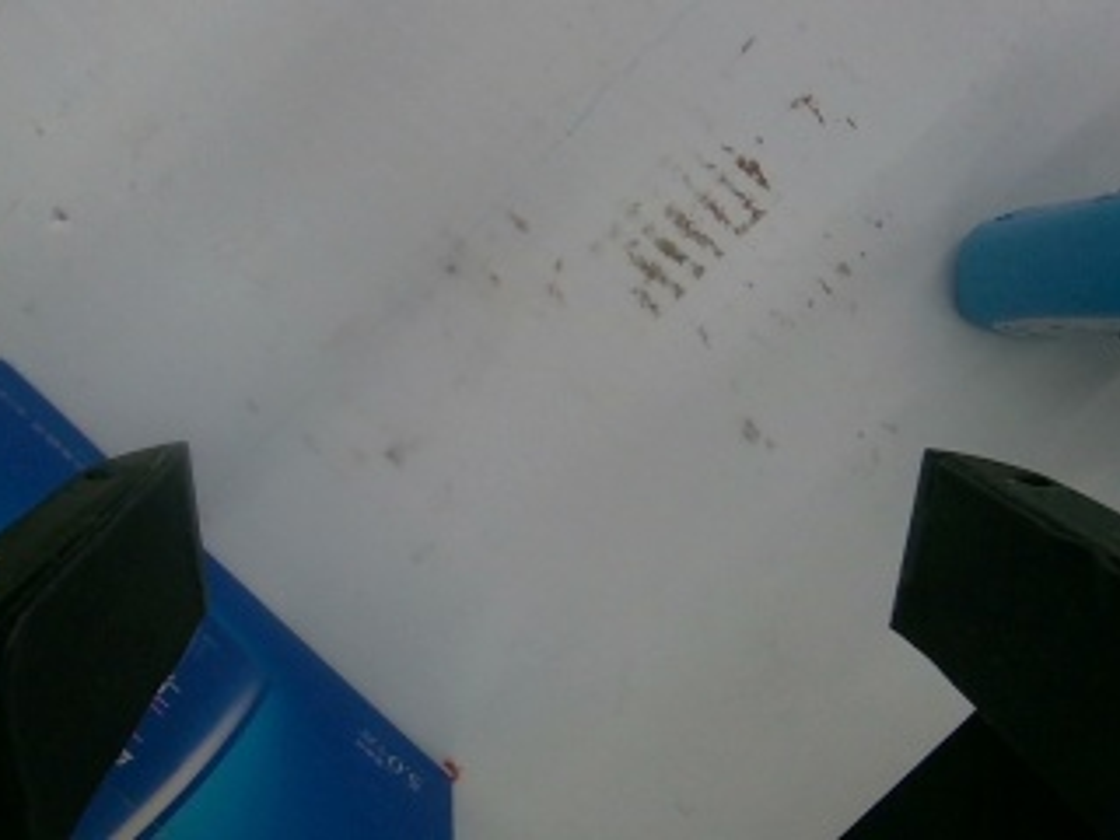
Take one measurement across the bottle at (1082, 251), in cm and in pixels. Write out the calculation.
True span: about 4.4 cm
Opposite edges: (1078, 199), (1088, 328)
Span in pixels = sqrt((1088 - 1078)^2 + (328 - 199)^2) = 129 px
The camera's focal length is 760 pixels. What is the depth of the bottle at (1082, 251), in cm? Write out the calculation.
Depth = focal length * true span / span in pixels = 760 * 4.4 / 129 = 25.9 cm
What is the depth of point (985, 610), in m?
0.081
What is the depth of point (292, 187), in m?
0.289
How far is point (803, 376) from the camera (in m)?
0.308
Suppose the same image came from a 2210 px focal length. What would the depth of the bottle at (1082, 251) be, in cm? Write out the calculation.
Depth = focal length * true span / span in pixels = 2210 * 4.4 / 129 = 75.4 cm
